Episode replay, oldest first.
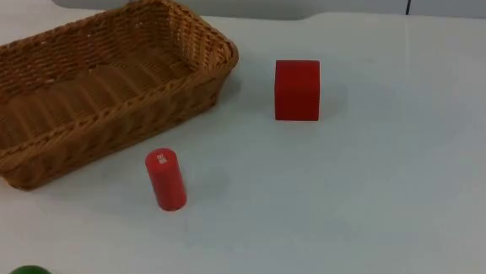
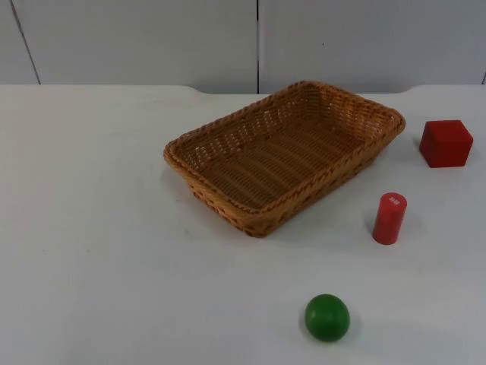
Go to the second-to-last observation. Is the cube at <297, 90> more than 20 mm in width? Yep
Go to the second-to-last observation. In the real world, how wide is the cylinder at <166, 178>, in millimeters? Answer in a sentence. The real-world width of the cylinder at <166, 178> is close to 29 mm.
